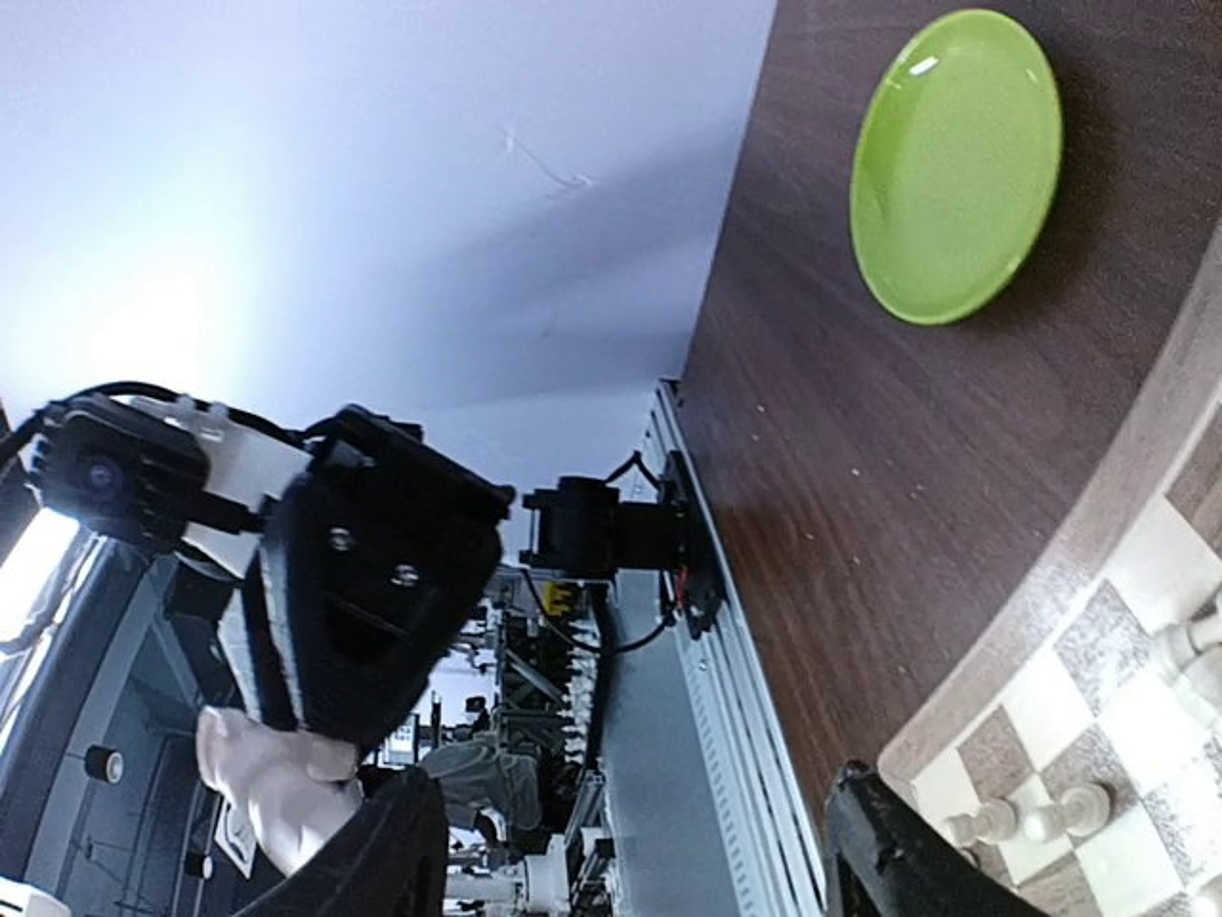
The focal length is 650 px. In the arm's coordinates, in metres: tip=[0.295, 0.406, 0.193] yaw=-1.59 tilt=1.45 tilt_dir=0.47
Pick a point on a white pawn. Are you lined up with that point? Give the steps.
White pawn: pixel (1079, 812)
Where the gripper would land if lowered vertically: (1166, 729)
Offset right in the image ~ -0.031 m
Offset up in the image ~ -0.015 m
Image right, in the arm's axes = (cos(yaw), sin(yaw)) = (cos(-1.59), sin(-1.59)) = (-0.019, -1.000)
Image up, in the arm's axes = (-sin(yaw), cos(yaw)) = (1.000, -0.019)
Move = offset right * image right + offset up * image up = -0.031 * (-0.019, -1.000) + (-0.015) * (1.000, -0.019) = (-0.014, 0.031) m
New position = tip + move = (0.295, 0.406) + (-0.014, 0.031) = (0.281, 0.437) m
Distance to move = sqrt((-0.014)**2 + 0.031**2) = 0.034 m
Lined up (within 0.02 m)? 0.034 >= 0.02, so no
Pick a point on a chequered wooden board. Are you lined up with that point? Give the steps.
Chequered wooden board: pixel (1083, 715)
Where the gripper would land if lowered vertically: (1166, 729)
Offset right in the image ~ -0.027 m
Offset up in the image ~ 0.014 m
Image right, in the arm's axes = (cos(yaw), sin(yaw)) = (cos(-1.59), sin(-1.59)) = (-0.019, -1.000)
Image up, in the arm's axes = (-sin(yaw), cos(yaw)) = (1.000, -0.019)
Move = offset right * image right + offset up * image up = -0.027 * (-0.019, -1.000) + 0.014 * (1.000, -0.019) = (0.015, 0.027) m
New position = tip + move = (0.295, 0.406) + (0.015, 0.027) = (0.310, 0.433) m
Distance to move = sqrt(0.015**2 + 0.027**2) = 0.031 m
Lined up (within 0.02 m)? 0.031 >= 0.02, so no
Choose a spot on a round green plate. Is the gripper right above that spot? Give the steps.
Round green plate: pixel (957, 167)
Where the gripper would land if lowered vertically: (1166, 729)
Offset right in the image ~ 0.024 m (measured parallel to the ground, though from here the point appears left of the landing spot)
Offset up in the image ~ 0.240 m
Image right, in the arm's axes = (cos(yaw), sin(yaw)) = (cos(-1.59), sin(-1.59)) = (-0.019, -1.000)
Image up, in the arm's axes = (-sin(yaw), cos(yaw)) = (1.000, -0.019)
Move = offset right * image right + offset up * image up = 0.024 * (-0.019, -1.000) + 0.240 * (1.000, -0.019) = (0.240, -0.029) m
New position = tip + move = (0.295, 0.406) + (0.240, -0.029) = (0.535, 0.377) m
Distance to move = sqrt(0.240**2 + (-0.029)**2) = 0.242 m
Lined up (within 0.02 m)? 0.242 >= 0.02, so no
